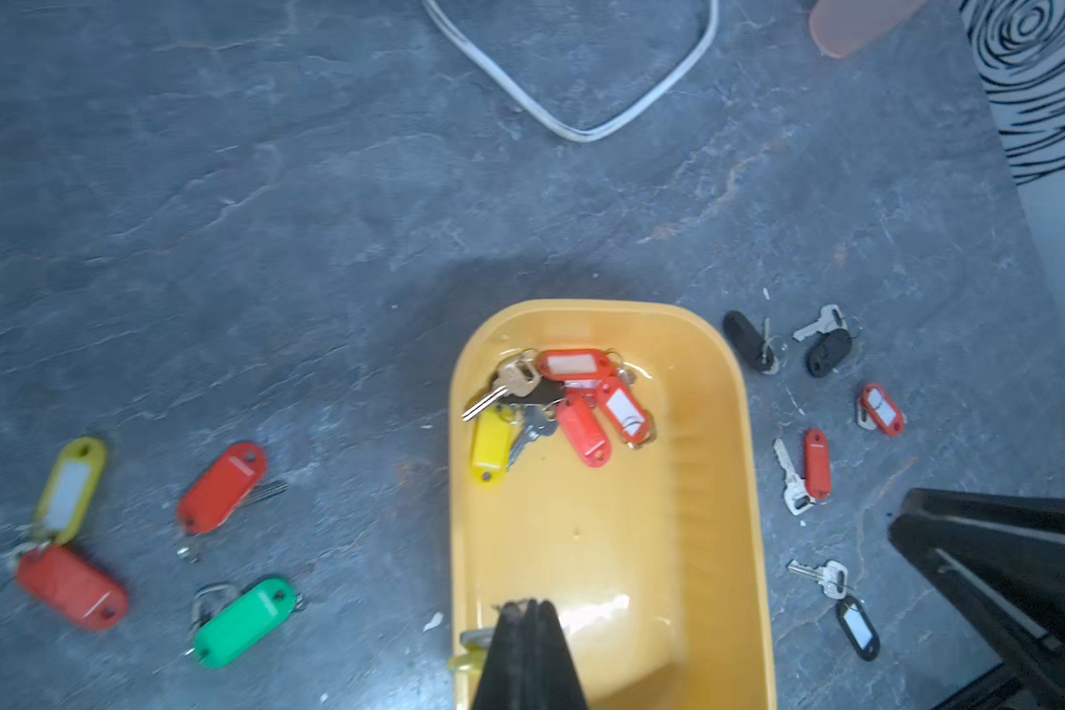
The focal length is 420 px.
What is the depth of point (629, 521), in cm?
27.9
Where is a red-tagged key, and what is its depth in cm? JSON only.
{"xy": [58, 577], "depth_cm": 19.8}
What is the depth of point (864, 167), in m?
0.38
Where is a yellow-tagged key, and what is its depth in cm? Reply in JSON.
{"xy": [78, 467], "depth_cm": 20.7}
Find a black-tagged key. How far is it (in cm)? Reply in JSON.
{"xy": [832, 347], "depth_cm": 34.0}
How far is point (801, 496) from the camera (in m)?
0.32
